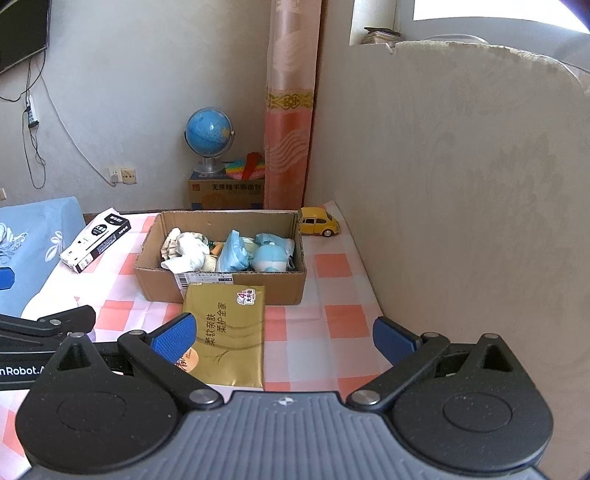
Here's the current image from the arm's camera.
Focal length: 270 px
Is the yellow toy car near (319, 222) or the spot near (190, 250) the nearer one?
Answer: the spot near (190, 250)
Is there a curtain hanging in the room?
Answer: Yes, a pinkish one.
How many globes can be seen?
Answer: There is one globe.
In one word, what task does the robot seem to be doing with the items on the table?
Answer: Packing
